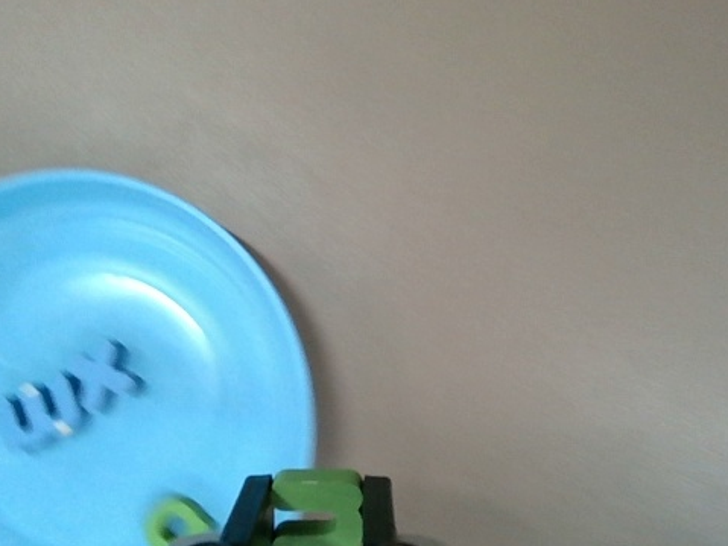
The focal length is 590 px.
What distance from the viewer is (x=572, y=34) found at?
0.830ft

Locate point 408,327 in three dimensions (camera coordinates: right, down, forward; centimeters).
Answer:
(1.8, 2.3, 24.5)

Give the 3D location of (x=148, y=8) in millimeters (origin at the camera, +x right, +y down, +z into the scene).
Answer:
(-95, -116, 265)

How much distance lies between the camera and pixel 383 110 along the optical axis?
254 mm

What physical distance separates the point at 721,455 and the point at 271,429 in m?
0.18

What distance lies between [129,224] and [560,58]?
7.57 inches

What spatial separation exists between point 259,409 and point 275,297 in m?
0.05

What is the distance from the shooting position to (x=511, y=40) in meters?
0.25

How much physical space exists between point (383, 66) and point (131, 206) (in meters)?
0.12

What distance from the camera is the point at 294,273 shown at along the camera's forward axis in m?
0.25

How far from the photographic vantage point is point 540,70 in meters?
0.25

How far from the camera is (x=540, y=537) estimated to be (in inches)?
9.23

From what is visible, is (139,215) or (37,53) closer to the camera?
(139,215)

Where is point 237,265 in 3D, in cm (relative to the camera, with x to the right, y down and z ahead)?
(-5.0, -0.3, 23.3)

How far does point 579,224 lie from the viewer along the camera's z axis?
0.25 m

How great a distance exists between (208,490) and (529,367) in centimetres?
14.2

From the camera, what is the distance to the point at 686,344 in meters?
0.24

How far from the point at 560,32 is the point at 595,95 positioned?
3.0 centimetres

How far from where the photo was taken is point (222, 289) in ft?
0.79
